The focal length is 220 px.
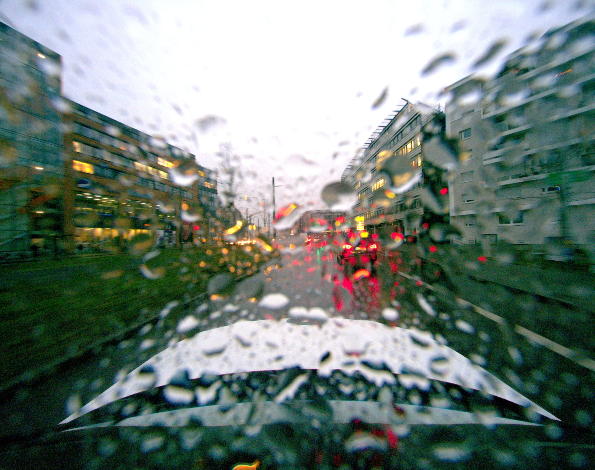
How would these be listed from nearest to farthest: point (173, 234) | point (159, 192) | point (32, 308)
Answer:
point (32, 308)
point (159, 192)
point (173, 234)

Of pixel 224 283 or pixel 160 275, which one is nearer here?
pixel 224 283

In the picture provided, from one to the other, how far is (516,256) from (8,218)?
53.1 meters

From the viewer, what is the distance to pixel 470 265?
32.9 feet

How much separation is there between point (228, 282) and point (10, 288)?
7344 millimetres

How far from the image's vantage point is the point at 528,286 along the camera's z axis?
5.95 metres

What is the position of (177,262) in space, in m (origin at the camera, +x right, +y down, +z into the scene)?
(-8.57, 1.95, 15.40)

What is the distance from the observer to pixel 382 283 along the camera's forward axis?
10.4 metres

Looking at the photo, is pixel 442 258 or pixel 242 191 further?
pixel 442 258

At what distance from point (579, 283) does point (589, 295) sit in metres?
1.58

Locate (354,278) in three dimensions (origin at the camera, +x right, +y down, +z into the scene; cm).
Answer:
(252, 214, 1068)

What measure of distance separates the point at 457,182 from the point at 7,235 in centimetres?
5955

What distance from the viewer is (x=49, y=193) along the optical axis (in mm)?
31661

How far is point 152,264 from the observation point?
12589 mm

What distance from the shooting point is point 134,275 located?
9154mm

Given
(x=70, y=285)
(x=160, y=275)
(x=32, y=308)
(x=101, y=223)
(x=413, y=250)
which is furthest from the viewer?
(x=101, y=223)

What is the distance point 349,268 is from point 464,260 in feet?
21.7

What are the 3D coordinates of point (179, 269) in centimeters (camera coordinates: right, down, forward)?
(-616, 177, 1124)

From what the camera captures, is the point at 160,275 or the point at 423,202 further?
the point at 423,202

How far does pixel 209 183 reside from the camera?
1022 cm

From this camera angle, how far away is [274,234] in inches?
1188

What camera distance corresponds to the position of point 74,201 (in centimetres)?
3682

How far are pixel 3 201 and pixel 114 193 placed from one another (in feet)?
47.9
